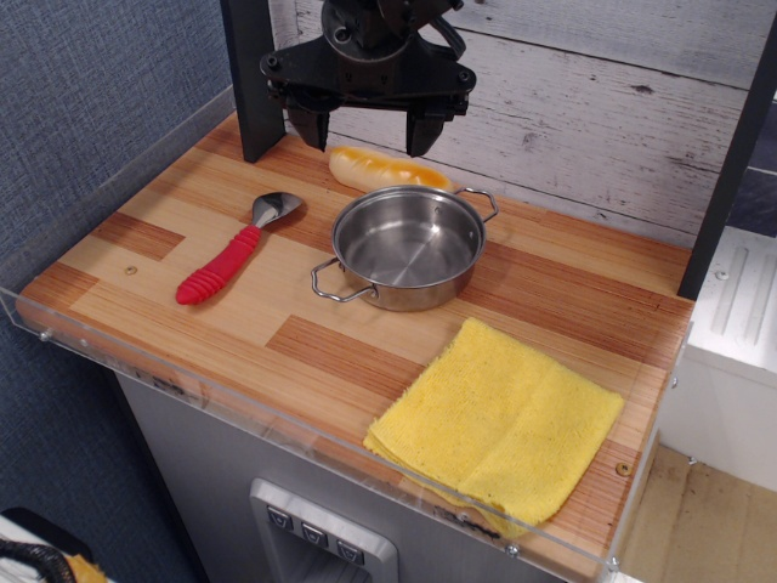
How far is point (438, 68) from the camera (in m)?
0.36
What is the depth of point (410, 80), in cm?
35.4
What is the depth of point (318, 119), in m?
0.39
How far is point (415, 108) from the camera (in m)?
0.37
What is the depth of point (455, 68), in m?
0.36
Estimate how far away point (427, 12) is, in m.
0.29
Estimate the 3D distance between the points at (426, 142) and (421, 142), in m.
0.003
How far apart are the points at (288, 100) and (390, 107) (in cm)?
5.2
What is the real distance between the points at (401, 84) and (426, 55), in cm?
2.0
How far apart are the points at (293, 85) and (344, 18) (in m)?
0.07
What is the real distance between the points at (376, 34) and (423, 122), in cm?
7.7
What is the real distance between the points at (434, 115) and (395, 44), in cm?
6.4
